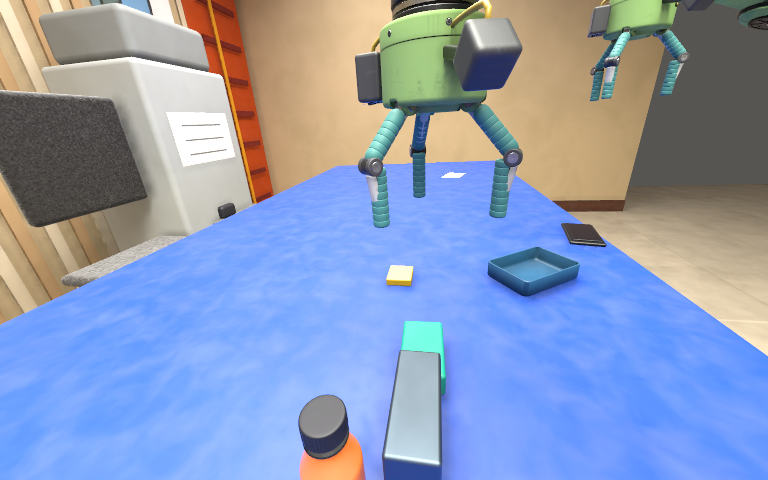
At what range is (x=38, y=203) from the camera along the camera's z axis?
109.3 cm

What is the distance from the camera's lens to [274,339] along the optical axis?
0.40 metres

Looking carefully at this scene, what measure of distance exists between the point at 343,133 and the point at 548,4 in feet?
7.22

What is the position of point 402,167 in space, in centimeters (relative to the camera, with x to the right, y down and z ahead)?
(11.7, -45.8, 182.8)

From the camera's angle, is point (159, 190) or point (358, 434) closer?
point (358, 434)

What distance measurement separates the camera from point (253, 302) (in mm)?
493

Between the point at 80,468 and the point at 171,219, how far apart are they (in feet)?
5.34

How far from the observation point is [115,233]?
1691 millimetres

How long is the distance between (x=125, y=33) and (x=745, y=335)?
10.384ft

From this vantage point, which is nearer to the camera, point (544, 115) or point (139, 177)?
point (139, 177)

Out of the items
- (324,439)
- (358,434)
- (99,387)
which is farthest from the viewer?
(99,387)

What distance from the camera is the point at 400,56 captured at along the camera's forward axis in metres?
0.20

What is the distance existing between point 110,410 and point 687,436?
1.862 ft

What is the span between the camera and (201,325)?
44.3 cm

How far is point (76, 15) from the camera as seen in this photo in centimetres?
130.5

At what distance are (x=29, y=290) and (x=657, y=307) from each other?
244.8 cm

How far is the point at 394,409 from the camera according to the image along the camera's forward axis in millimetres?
222

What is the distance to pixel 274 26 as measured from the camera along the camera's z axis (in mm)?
2953

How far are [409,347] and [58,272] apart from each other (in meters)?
2.20

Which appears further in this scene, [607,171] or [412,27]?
[607,171]

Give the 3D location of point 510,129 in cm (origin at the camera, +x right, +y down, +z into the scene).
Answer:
(129.1, -112.7, 295.1)

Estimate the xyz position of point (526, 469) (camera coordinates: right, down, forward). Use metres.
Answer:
(0.118, 0.190, 0.239)

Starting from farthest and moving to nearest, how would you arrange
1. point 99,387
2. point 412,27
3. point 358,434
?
point 99,387, point 358,434, point 412,27
